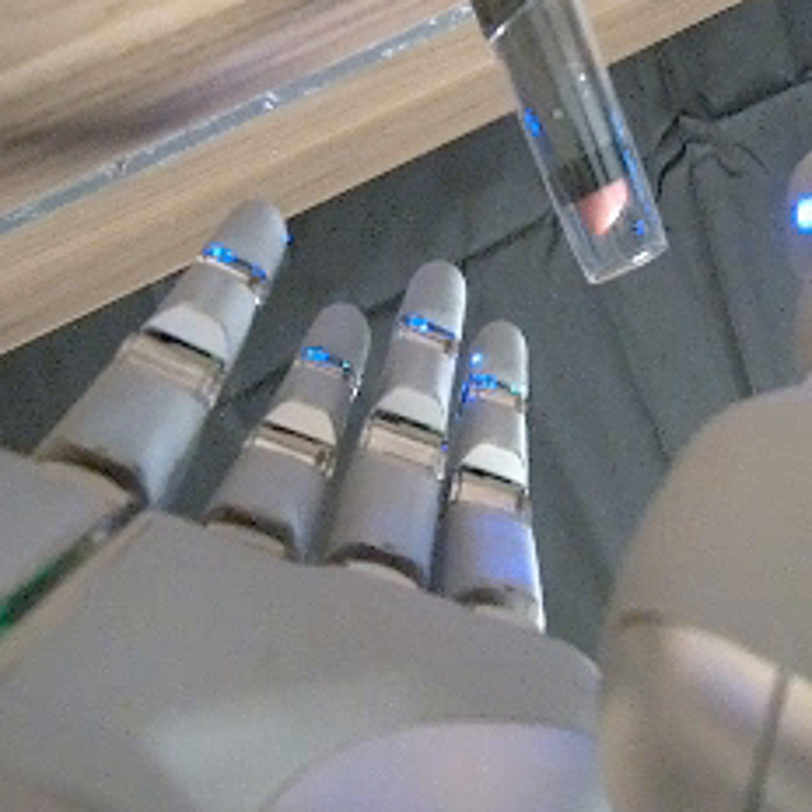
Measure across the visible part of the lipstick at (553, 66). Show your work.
Actual size ≈ 1.7 cm
Opposite edges: (513, 82), (594, 50)
Size in pixels = sqrt((594 - 513)^2 + (82 - 50)^2) = 87 px
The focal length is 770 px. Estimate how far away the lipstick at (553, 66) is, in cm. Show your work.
Depth = focal length * actual size / size in pixels = 770 * 1.7 / 87 = 15.0 cm
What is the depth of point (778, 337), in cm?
67.3
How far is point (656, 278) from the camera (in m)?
0.633
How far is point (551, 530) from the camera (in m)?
0.659
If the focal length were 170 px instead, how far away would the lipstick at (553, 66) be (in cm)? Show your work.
Depth = focal length * actual size / size in pixels = 170 * 1.7 / 87 = 3.3 cm
